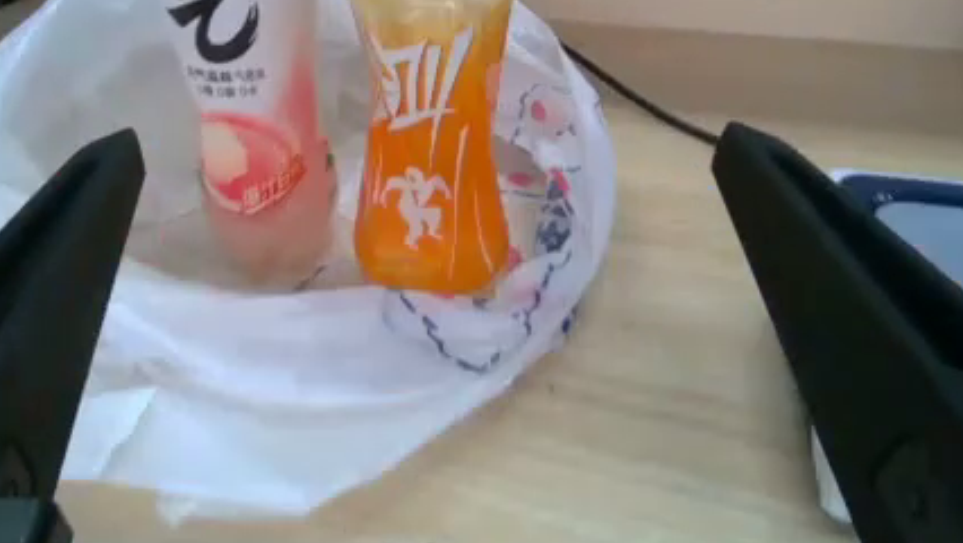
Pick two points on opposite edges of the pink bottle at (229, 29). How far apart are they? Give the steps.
Real size ≈ 5.8 cm
Opposite edges: (172, 39), (314, 15)
Size in pixels = √((314 - 172)² + (39 - 15)²) = 144 px
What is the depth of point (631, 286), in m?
0.343
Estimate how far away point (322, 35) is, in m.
0.438
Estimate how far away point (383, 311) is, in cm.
29.4
